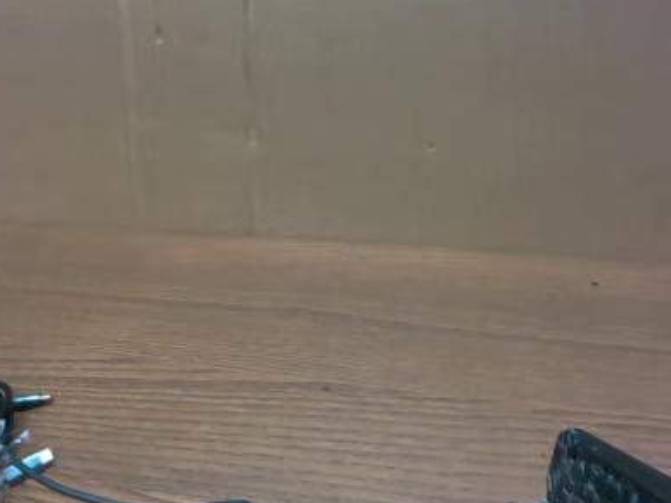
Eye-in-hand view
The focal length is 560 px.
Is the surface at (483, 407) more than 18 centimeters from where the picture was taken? Yes
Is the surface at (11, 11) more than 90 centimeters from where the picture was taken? No
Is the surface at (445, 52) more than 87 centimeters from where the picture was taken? No
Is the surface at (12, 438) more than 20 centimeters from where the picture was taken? Yes
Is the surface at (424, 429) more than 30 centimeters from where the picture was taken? Yes
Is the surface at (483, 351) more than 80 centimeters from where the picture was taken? No
